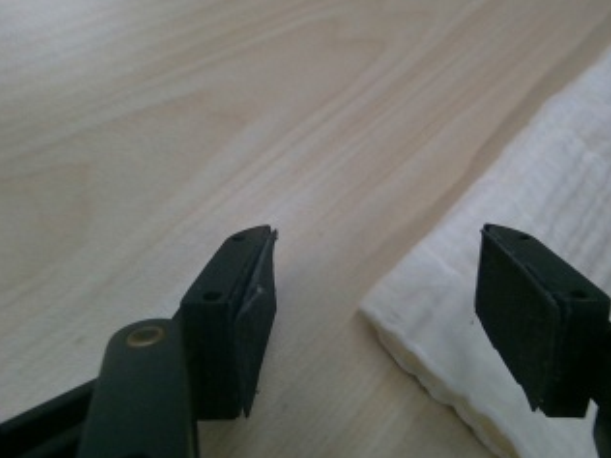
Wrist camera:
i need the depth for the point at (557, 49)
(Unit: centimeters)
21.9 cm.
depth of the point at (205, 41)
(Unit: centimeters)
16.6 cm.
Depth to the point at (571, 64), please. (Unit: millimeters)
215 mm.
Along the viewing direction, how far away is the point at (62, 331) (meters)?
0.113 m.
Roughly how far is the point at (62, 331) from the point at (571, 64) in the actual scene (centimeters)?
25.8 cm.
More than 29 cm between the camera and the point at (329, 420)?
No.
